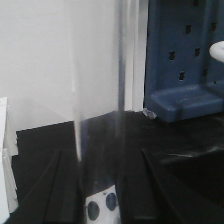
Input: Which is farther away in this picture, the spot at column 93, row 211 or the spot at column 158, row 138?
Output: The spot at column 158, row 138
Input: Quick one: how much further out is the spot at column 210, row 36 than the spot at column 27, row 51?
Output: 8.7 centimetres
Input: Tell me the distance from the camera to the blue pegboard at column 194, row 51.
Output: 55.6 centimetres
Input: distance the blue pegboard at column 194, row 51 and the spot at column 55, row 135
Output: 38.1 centimetres
